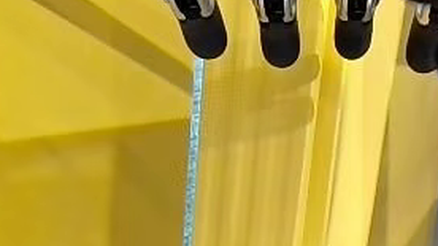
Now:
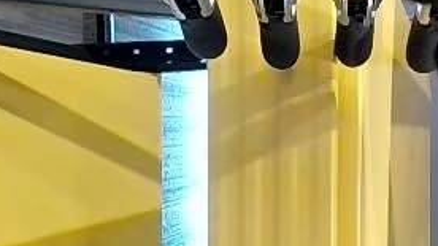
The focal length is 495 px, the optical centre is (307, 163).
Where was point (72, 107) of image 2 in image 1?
[110, 9]
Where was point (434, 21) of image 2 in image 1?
on the gripper
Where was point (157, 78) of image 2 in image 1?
out of view
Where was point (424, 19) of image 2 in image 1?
on the gripper
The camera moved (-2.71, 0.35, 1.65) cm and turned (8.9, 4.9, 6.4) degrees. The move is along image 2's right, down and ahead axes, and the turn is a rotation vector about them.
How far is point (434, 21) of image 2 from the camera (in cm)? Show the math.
In image 1: it moves with the camera, so can't triangulate
Depth by eye: about 14.0 cm
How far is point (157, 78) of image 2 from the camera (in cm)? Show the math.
In image 1: out of view, so can't triangulate
Depth by eye: about 69.1 cm
